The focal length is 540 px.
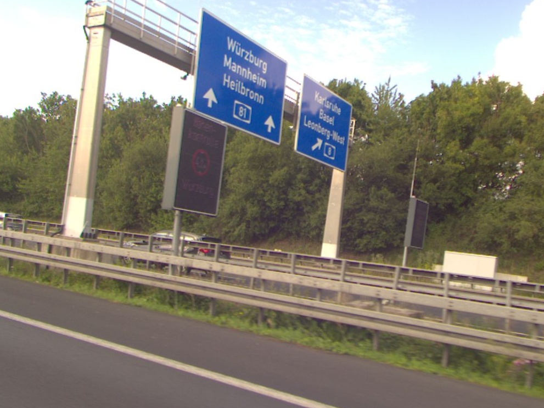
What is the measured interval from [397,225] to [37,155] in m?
35.2

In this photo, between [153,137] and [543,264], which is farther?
[153,137]

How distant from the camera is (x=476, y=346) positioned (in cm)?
837

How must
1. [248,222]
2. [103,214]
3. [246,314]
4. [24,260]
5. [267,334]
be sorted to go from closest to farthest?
[267,334]
[246,314]
[24,260]
[248,222]
[103,214]

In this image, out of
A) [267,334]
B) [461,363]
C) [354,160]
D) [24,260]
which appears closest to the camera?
[461,363]

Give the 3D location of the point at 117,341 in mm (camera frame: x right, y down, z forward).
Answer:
(-2191, 1895, 7705)

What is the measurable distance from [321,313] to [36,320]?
485cm

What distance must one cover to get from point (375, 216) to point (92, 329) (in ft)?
83.0

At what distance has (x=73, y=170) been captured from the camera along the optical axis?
17.3 meters

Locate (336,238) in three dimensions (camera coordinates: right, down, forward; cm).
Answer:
(359, 186, 2991)

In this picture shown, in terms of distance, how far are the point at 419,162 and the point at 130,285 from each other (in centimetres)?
2350

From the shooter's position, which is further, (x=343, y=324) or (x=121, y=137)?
(x=121, y=137)

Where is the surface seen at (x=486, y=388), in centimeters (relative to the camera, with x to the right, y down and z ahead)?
(313, 257, 750)

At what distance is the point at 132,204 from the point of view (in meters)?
44.4

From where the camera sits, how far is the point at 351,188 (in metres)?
33.2

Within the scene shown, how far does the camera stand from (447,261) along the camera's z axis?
26776 mm

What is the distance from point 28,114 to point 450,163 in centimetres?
4733

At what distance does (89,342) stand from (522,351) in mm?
6386

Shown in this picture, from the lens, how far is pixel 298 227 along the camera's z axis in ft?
120

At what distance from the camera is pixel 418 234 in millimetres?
28255

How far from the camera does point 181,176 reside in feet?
45.6

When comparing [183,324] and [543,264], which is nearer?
[183,324]

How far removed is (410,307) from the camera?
11458mm
